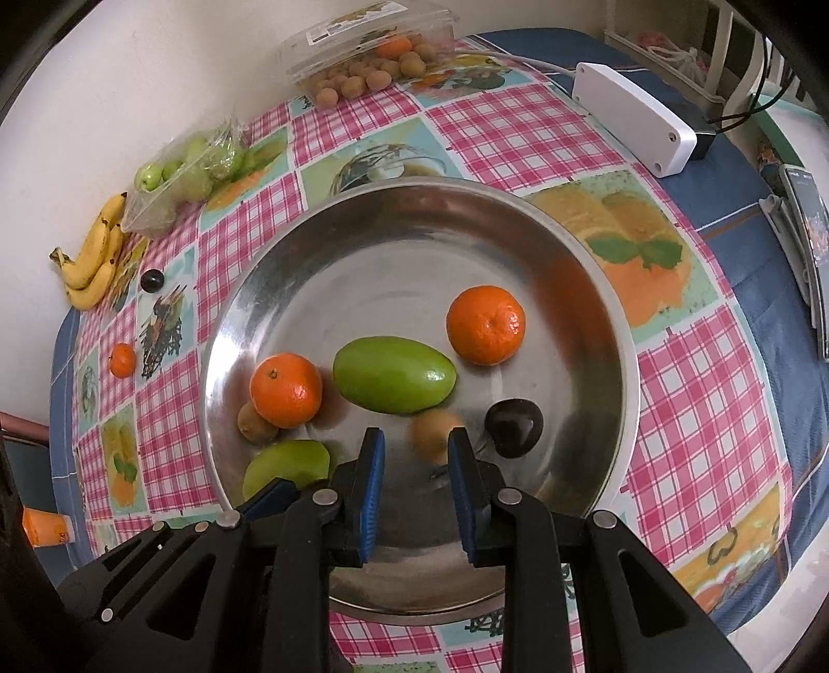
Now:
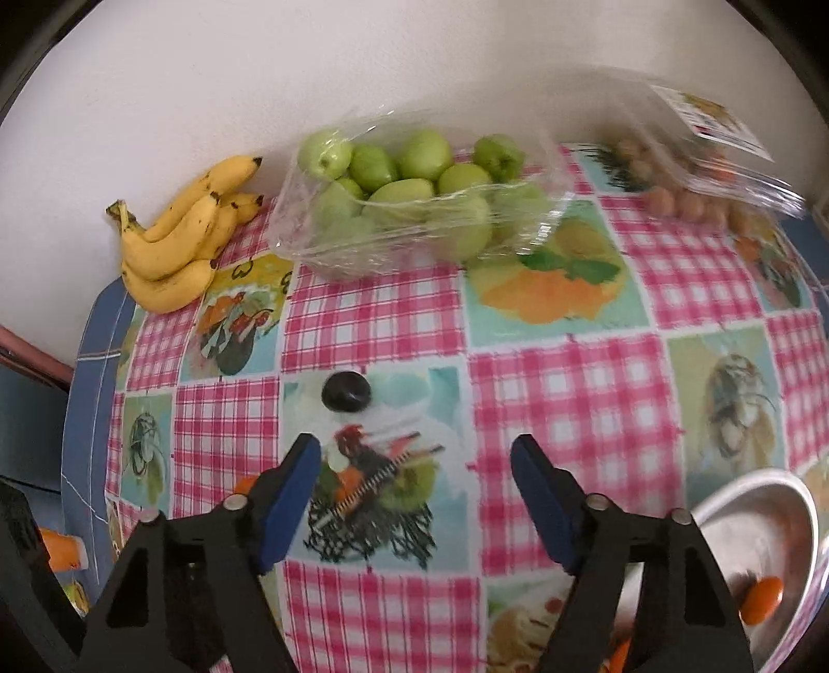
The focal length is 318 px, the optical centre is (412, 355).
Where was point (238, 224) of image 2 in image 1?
[125, 236]
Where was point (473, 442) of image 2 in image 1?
[197, 275]
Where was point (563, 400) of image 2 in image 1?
[234, 233]
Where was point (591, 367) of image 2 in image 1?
[250, 210]
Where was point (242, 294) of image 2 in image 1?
[127, 270]
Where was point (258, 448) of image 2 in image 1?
[129, 337]
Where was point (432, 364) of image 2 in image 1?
[185, 250]
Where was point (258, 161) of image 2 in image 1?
[124, 195]
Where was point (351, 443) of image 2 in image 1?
[157, 307]
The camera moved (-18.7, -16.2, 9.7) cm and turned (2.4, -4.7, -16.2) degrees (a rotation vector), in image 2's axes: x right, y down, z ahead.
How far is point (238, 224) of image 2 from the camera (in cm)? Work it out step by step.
In image 1: (125, 236)
Lens distortion: too large to triangulate
Depth by eye ≈ 26.9 cm
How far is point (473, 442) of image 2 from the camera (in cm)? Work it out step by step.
In image 1: (197, 275)
Lens distortion: too large to triangulate
Depth by eye ≈ 16.3 cm
